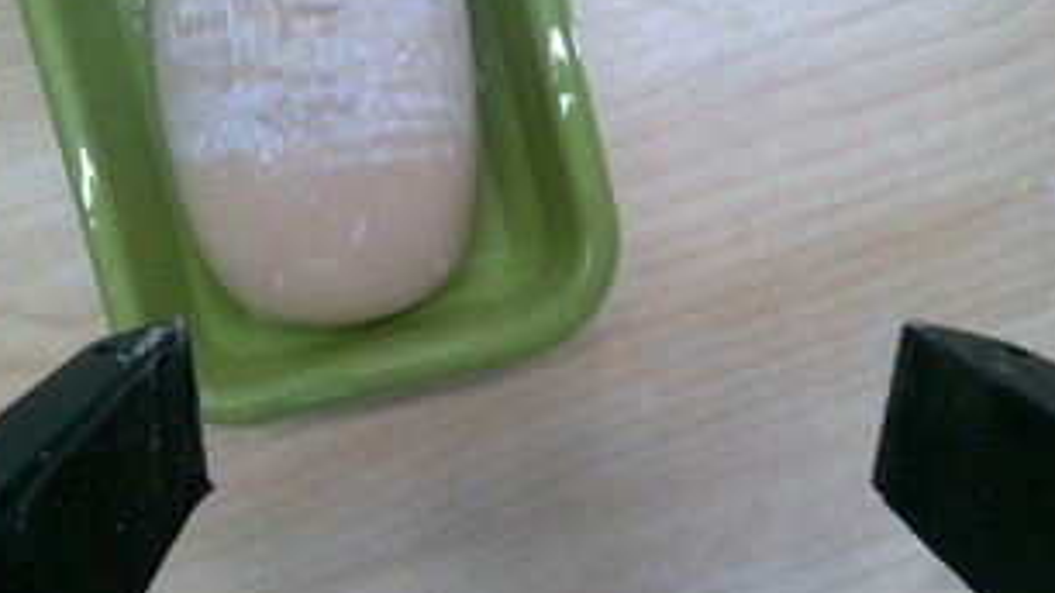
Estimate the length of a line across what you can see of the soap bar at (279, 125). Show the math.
Physical span ≈ 5.5 cm
Edges: (163, 125), (477, 125)
Span in the image = 477 - 163 = 314 px
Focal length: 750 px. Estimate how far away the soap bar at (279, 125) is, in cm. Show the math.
Depth = focal length · physical span / span in the image = 750 · 5.5 / 314 = 13.1 cm
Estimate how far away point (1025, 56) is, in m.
0.158
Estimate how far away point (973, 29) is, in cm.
15.7
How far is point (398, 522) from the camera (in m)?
0.174
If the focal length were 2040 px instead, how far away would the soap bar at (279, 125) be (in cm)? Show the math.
Depth = focal length · physical span / span in the image = 2040 · 5.5 / 314 = 35.7 cm
